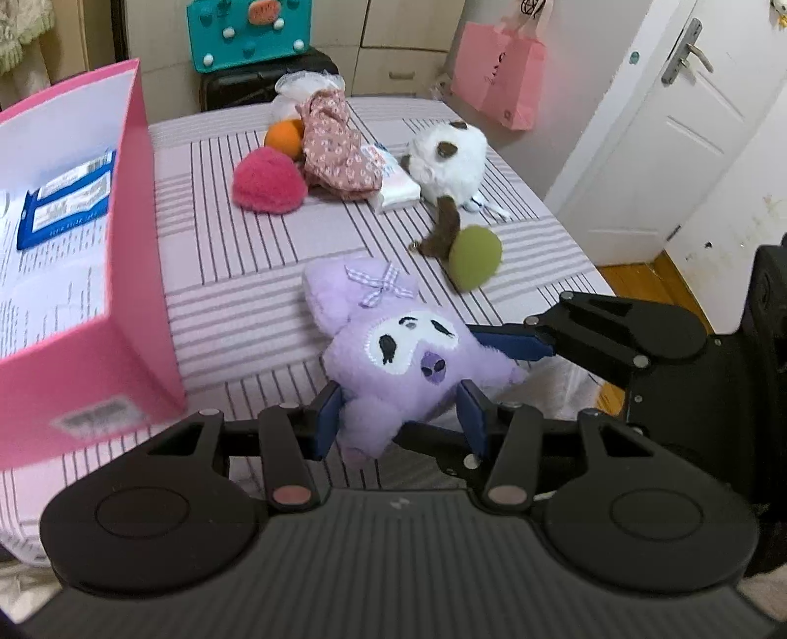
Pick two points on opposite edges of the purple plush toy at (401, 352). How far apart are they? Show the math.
Real size: about 8.6 cm
Opposite edges: (352, 259), (435, 416)
Size in pixels = sqrt((435 - 352)^2 + (416 - 259)^2) = 178 px
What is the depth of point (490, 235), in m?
0.267
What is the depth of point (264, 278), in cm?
24.6
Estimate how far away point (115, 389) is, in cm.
12.0
